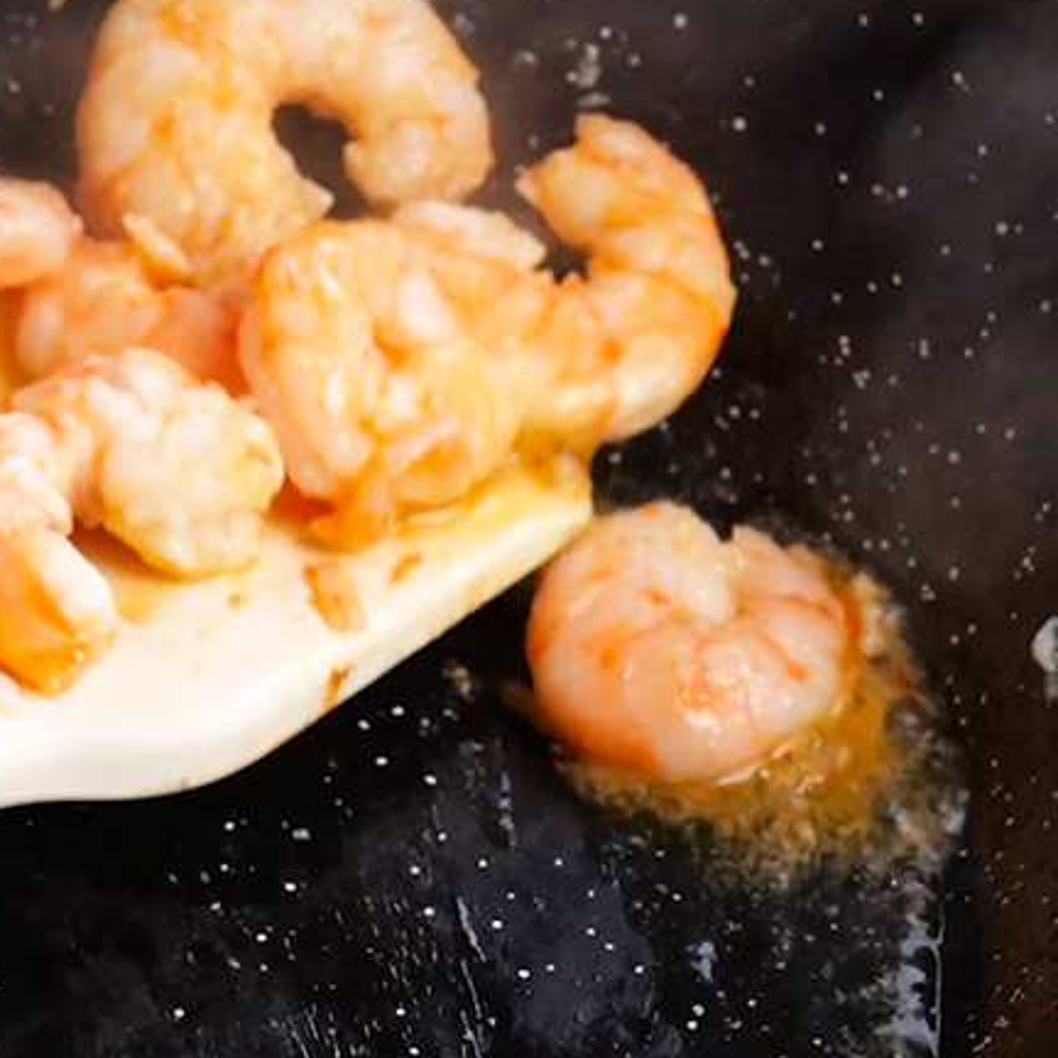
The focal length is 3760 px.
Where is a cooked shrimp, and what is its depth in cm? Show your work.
Position in the image: (260, 64)
Opposite edges: (77, 126), (473, 69)
Span in pixels = √((473 − 77)² + (126 − 69)²) = 400 px
Actual span ≈ 5.3 cm
Depth = focal length × actual span ÷ span in pixels = 3760 × 5.3 ÷ 400 = 49.8 cm
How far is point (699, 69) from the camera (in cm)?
51.1
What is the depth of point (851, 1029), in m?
0.439
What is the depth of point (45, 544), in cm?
44.4
